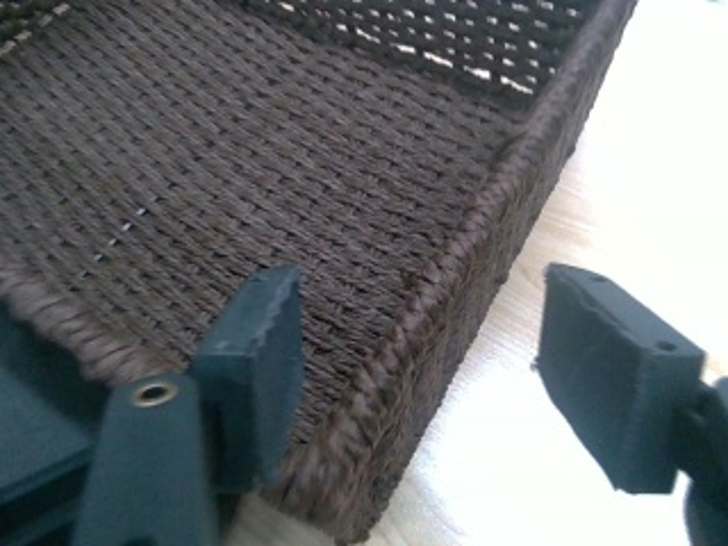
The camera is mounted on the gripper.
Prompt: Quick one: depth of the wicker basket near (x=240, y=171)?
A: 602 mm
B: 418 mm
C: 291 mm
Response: C: 291 mm

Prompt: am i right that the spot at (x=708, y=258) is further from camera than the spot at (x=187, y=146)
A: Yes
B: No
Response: B: No

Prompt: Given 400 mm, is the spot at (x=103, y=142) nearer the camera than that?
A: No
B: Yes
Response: B: Yes

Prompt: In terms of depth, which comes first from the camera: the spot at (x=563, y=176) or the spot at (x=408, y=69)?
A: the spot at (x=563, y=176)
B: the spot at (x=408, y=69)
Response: A: the spot at (x=563, y=176)

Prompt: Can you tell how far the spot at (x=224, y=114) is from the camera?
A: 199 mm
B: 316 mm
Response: B: 316 mm

